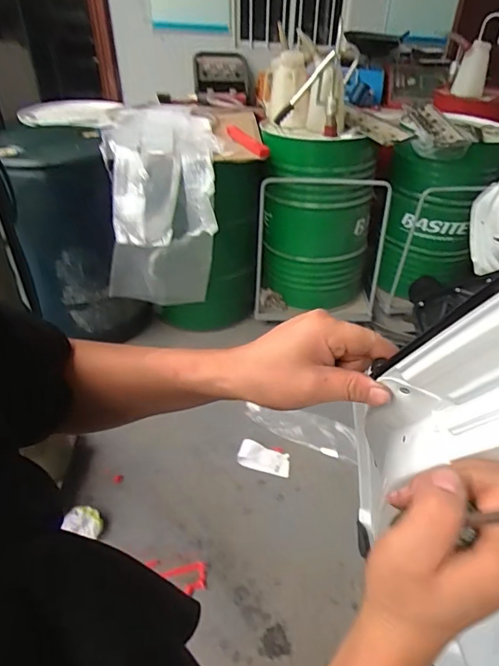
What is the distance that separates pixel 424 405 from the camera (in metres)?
0.30

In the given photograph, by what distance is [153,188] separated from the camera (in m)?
1.80

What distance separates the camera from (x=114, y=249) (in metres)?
1.95

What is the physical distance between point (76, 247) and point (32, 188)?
10.85 inches

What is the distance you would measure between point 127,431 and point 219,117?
5.320 feet

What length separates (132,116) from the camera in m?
2.23

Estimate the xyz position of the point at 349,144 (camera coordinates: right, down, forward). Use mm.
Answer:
(434, -808, 1884)

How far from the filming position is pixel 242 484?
1617 mm

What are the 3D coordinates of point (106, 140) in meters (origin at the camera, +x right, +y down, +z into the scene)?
(-0.563, -0.765, 1.827)

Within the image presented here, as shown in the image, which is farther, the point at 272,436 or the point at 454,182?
the point at 454,182

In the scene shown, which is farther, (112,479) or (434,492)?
(112,479)

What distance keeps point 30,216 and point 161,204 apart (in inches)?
19.83

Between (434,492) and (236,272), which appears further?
(236,272)

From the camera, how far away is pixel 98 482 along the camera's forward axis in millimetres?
1618

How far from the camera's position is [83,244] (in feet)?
6.30

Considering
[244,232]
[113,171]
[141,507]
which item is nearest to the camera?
[141,507]

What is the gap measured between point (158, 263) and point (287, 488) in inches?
42.68

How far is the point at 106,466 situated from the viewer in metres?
1.67

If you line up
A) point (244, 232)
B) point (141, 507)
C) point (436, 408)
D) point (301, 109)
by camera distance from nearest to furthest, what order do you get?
point (436, 408)
point (141, 507)
point (301, 109)
point (244, 232)

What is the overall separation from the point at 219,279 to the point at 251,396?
2.19 metres

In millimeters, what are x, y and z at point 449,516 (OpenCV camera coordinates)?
(94, 87, 200)

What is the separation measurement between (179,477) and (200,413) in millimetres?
273

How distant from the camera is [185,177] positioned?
1789 millimetres
